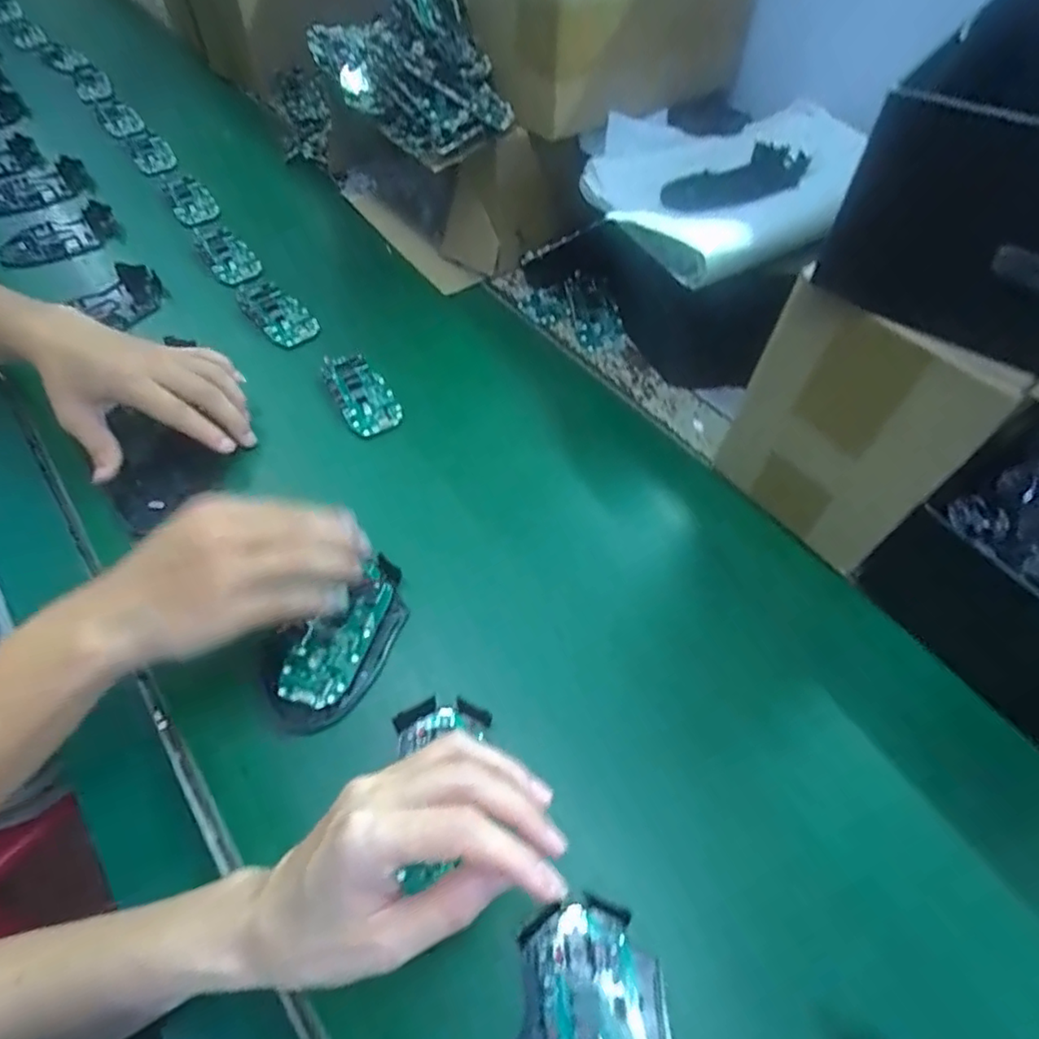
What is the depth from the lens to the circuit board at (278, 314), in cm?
57.1
